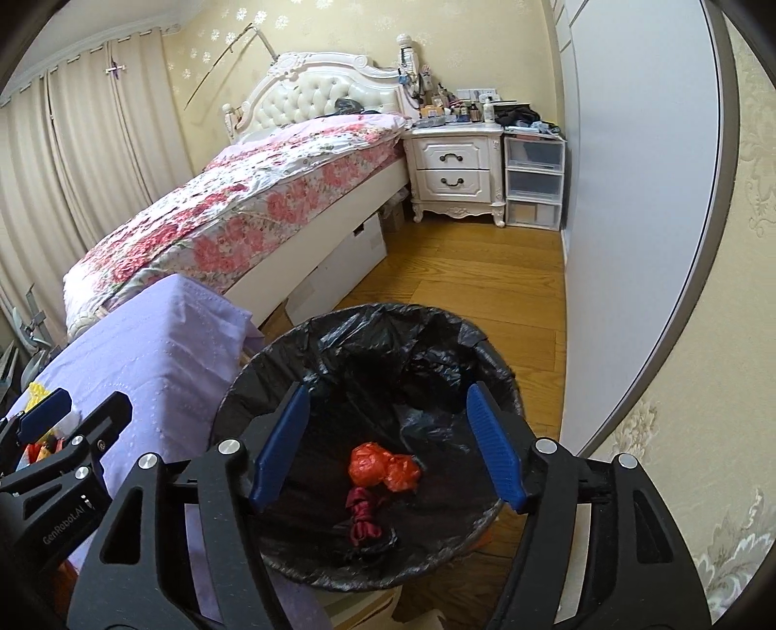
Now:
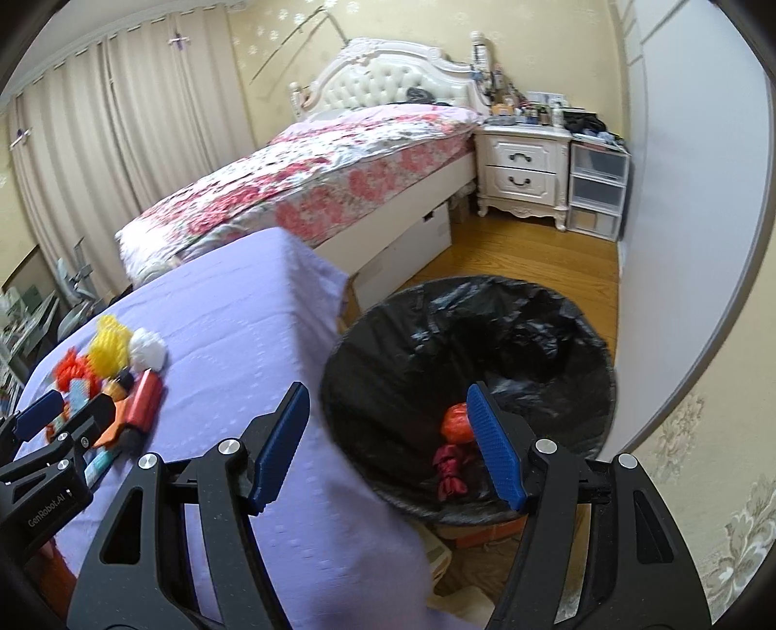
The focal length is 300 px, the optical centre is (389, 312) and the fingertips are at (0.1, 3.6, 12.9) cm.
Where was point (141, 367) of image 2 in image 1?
[60, 435]
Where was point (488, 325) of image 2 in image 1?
[384, 358]
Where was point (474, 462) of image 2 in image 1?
[388, 503]
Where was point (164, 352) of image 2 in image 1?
[77, 417]
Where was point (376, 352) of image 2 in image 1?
[265, 400]
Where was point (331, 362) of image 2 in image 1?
[217, 417]
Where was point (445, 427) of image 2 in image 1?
[350, 470]
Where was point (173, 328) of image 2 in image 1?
[86, 392]
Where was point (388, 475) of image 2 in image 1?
[287, 526]
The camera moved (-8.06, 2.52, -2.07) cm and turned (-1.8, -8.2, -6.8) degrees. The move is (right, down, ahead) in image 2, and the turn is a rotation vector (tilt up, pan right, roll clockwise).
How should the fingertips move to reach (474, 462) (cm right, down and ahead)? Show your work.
In image 1: (388, 503)
Lens distortion: too large to triangulate
Estimated depth: about 28.2 cm
Right of the camera: about 9.1 cm
Down from the camera: about 15.9 cm
From the fingertips = (right, down, depth) - fingertips = (9.1, 15.9, 28.2) - (0.1, 3.6, 12.9) = (9.0, 12.3, 15.3) cm
Between the fingers? no
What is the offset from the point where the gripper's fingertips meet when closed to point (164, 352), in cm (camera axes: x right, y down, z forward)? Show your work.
In image 1: (77, 417)
Lens distortion: too large to triangulate
Estimated depth: about 21.6 cm
Right of the camera: about -20.6 cm
Down from the camera: about 3.6 cm
From the fingertips = (right, down, depth) - fingertips = (-20.6, 3.6, 21.6) - (0.1, 3.6, 12.9) = (-20.7, 0.0, 8.7) cm
Between the fingers? no
